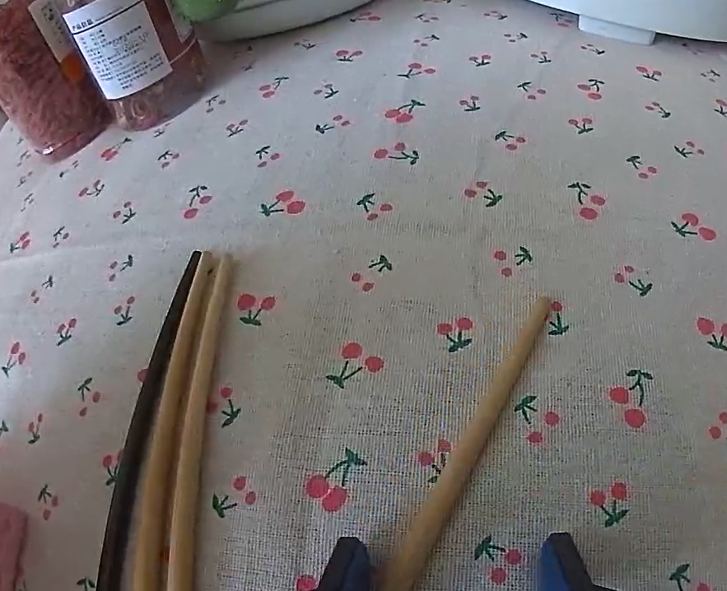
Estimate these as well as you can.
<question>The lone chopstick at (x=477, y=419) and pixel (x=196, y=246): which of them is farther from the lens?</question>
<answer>pixel (x=196, y=246)</answer>
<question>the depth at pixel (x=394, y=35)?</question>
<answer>about 0.251 m</answer>
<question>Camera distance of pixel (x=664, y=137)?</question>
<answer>about 0.184 m</answer>
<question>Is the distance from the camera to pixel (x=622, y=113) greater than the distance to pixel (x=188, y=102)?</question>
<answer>nope</answer>
